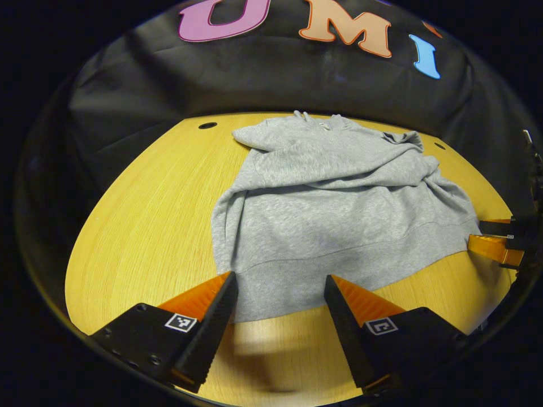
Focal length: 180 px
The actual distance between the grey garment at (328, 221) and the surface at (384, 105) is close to 583 millimetres.
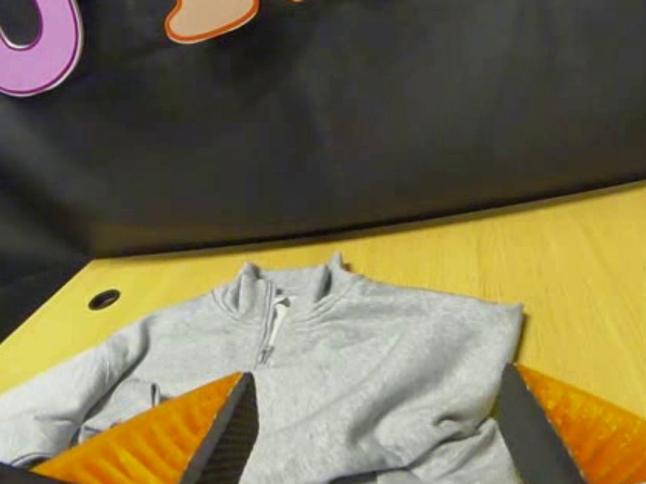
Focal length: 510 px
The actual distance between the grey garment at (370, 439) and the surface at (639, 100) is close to 514 millimetres.
